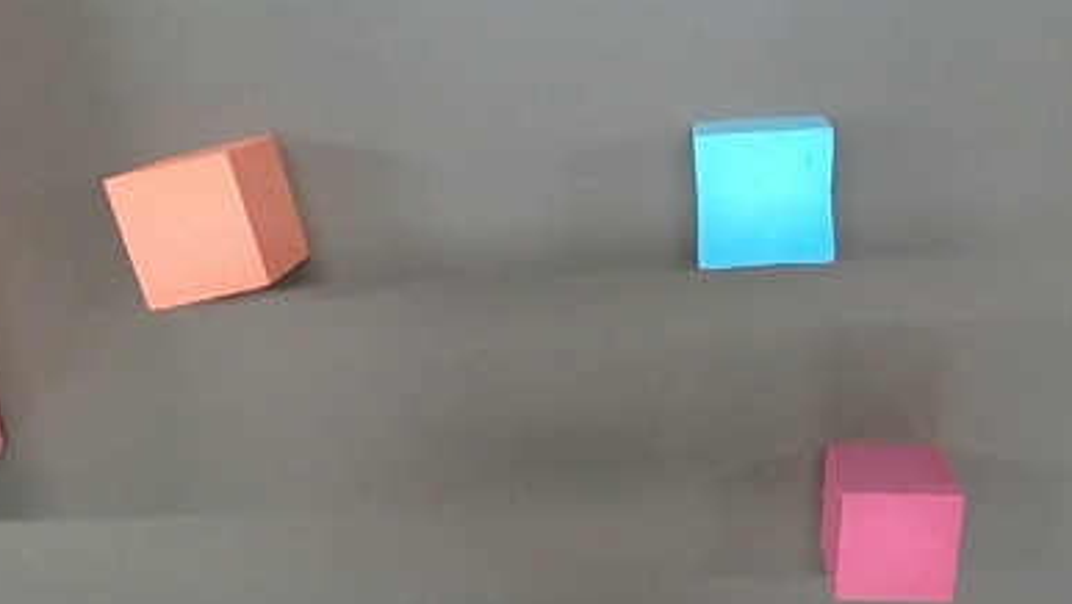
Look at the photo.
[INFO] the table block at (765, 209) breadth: 5.8 cm
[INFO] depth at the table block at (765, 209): 46.5 cm
